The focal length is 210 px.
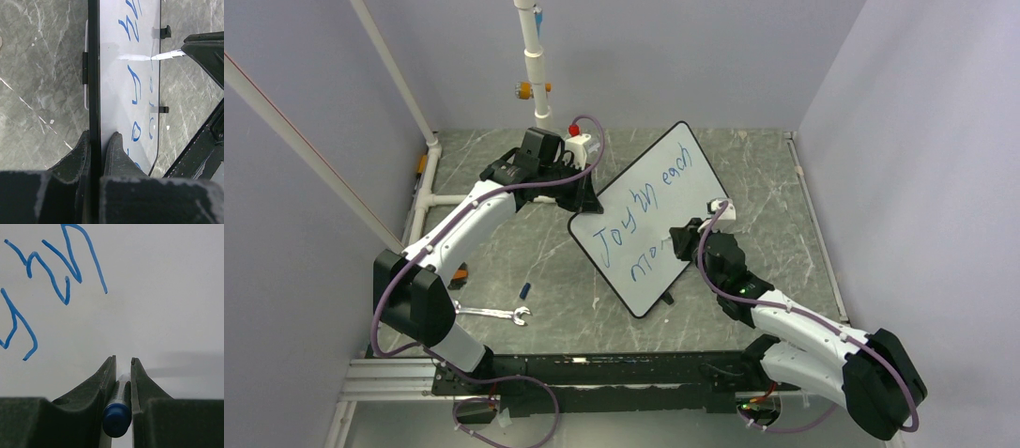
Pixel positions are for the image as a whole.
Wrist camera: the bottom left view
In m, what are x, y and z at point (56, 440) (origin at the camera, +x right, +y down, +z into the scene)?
(-0.011, 0.021, 0.044)

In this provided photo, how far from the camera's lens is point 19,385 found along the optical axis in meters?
0.199

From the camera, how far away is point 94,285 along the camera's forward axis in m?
0.185

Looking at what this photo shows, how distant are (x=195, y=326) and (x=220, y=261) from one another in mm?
62

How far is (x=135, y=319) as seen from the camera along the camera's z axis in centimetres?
19.0

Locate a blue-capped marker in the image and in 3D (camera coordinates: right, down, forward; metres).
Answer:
(117, 413), at (0.002, 0.028, 0.078)

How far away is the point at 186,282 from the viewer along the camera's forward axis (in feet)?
0.606

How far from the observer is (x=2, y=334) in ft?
0.629

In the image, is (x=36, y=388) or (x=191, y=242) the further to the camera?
(x=36, y=388)

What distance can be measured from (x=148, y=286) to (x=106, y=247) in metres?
0.048

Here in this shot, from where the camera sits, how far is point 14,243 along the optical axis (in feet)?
0.590

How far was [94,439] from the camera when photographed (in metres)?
0.067

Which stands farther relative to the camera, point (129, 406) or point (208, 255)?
point (208, 255)

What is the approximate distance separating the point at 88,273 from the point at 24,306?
60 mm

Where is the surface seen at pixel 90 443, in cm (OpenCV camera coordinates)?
(-0.6, 3.1, 6.2)

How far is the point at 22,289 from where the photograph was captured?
18.6 cm

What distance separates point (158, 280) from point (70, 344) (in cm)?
9.6

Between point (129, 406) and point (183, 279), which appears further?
point (183, 279)
